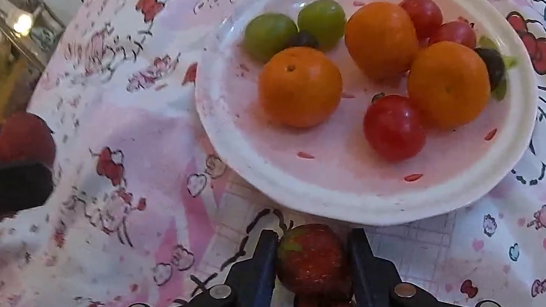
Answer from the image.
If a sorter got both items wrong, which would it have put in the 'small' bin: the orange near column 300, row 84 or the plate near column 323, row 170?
The plate.
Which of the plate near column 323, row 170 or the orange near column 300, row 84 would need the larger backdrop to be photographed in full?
The plate.
